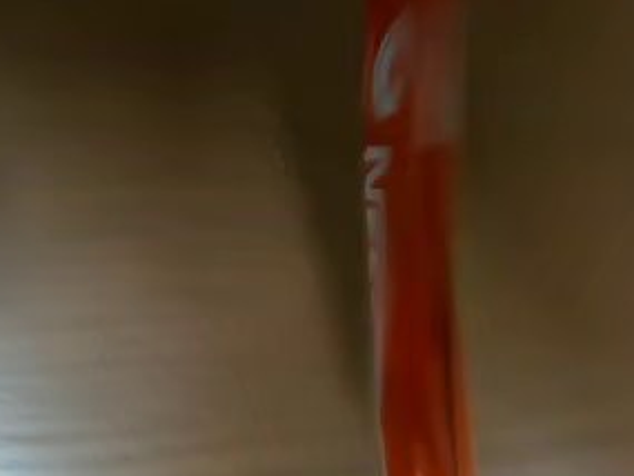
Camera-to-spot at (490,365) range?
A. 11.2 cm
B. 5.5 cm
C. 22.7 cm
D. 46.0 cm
C.
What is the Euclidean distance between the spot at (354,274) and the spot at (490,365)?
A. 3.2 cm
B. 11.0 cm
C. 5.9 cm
C.
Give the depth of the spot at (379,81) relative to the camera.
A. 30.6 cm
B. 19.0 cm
B.
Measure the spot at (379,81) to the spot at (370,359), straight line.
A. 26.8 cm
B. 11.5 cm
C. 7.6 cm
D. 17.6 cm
C.
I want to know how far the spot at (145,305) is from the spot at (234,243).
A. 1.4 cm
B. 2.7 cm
B.
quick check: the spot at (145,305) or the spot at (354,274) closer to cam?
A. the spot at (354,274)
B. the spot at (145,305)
B.
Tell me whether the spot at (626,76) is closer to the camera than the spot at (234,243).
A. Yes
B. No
B.
